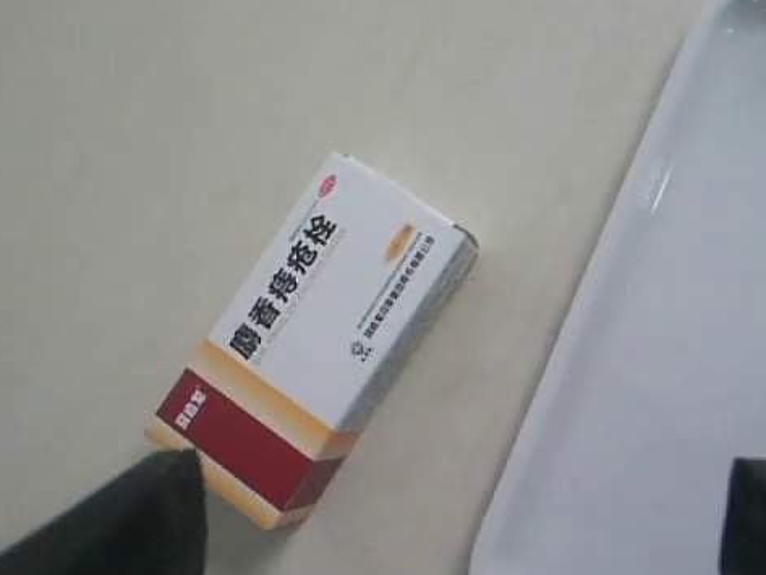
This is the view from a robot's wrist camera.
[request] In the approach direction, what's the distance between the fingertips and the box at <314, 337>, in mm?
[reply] 153
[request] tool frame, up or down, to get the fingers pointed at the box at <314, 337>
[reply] down
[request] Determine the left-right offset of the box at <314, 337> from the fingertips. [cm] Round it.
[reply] 5 to the left
